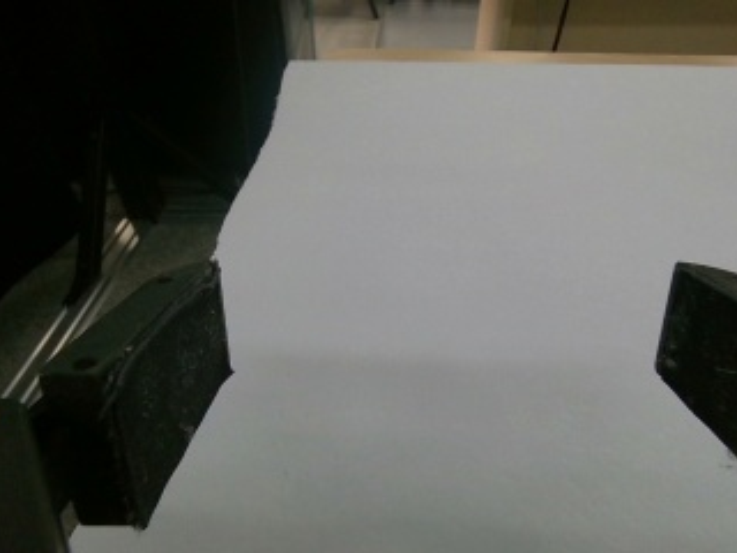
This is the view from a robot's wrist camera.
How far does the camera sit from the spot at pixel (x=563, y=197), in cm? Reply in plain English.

The distance from the camera to the spot at pixel (x=563, y=197) is 24.6 centimeters.

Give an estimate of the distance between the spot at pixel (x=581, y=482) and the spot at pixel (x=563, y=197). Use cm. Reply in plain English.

The actual distance between the spot at pixel (x=581, y=482) and the spot at pixel (x=563, y=197) is close to 15.2 centimeters.

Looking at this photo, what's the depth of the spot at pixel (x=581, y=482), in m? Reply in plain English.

The spot at pixel (x=581, y=482) has a depth from the camera of 0.137 meters.

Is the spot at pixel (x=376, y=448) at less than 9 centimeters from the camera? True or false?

false

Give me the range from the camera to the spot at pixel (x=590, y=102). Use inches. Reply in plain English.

The camera is separated from the spot at pixel (x=590, y=102) by 12.8 inches.

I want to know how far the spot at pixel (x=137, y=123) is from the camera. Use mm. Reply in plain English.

The spot at pixel (x=137, y=123) appears at a camera distance of 1287 millimeters.

